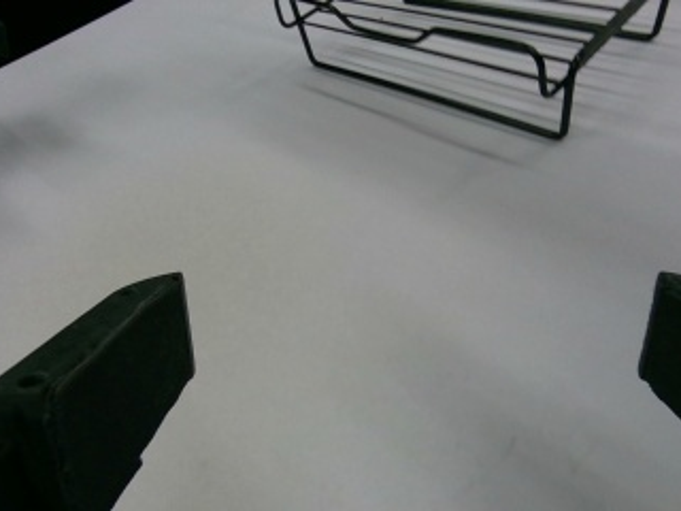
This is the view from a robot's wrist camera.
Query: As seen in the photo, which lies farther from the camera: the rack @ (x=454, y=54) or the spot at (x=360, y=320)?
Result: rack @ (x=454, y=54)
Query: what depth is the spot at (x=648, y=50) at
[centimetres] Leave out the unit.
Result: 25.6
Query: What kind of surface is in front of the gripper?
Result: It is a plain, whitish, flat surface, with some soft shadows across it.
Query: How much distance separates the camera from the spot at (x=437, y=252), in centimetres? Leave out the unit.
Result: 20.1
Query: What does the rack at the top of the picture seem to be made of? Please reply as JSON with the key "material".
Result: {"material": "metal wire"}
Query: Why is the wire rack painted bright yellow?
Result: The wire rack isn't bright yellow; it looks black or very dark.
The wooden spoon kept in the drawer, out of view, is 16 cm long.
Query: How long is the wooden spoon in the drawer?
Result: The wooden spoon is 16 cm long.
